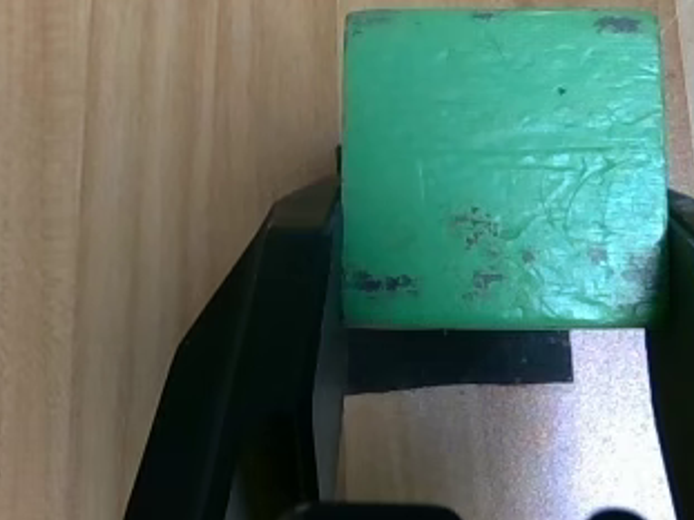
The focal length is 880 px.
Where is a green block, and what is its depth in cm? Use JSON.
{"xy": [505, 132], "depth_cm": 10.6}
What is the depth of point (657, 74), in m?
0.107
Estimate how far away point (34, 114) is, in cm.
19.8
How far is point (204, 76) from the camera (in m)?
0.202
